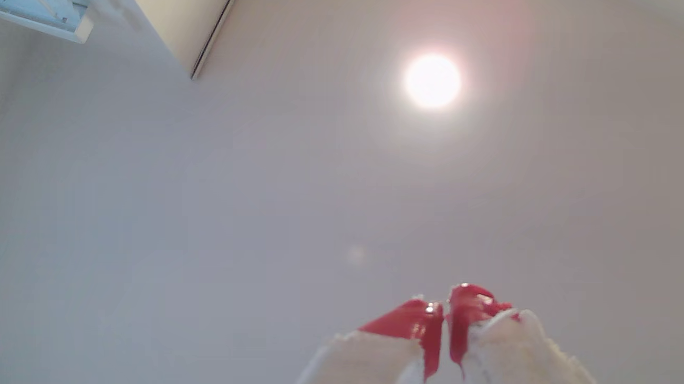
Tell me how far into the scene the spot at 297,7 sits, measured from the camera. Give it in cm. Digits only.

87.6

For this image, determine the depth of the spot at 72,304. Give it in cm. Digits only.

85.9

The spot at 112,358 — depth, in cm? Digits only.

83.5

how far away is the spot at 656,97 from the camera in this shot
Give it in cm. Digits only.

77.8

